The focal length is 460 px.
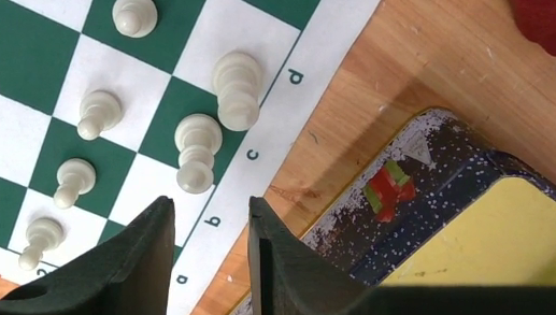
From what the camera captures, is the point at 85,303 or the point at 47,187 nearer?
the point at 85,303

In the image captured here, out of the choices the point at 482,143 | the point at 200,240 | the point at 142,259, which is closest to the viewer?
the point at 142,259

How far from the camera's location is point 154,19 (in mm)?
161

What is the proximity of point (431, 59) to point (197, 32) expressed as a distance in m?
0.092

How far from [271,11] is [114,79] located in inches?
2.57

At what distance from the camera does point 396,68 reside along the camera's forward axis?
0.613ft

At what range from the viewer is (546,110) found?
8.02 inches

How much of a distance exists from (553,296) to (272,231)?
0.255 ft

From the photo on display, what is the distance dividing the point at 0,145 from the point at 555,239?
9.96 inches

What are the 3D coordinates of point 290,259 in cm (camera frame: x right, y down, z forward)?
(0.2, 2.0, 9.2)

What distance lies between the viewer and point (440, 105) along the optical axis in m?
0.197

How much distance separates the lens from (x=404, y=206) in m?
0.171

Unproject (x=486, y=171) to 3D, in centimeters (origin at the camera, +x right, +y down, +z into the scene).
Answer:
(6.5, 0.4, 15.3)

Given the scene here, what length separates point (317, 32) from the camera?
17.5cm

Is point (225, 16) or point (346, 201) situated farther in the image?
point (346, 201)

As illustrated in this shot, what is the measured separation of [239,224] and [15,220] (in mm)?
101

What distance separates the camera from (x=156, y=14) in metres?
0.162

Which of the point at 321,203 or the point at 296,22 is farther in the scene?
the point at 321,203

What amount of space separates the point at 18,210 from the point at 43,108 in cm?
5.2

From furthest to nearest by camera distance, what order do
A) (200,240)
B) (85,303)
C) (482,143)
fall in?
(200,240) → (482,143) → (85,303)

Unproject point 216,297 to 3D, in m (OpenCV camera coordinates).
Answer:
(-0.031, 0.070, 0.232)

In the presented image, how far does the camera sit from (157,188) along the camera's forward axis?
19.7cm

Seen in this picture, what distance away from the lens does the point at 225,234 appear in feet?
0.698
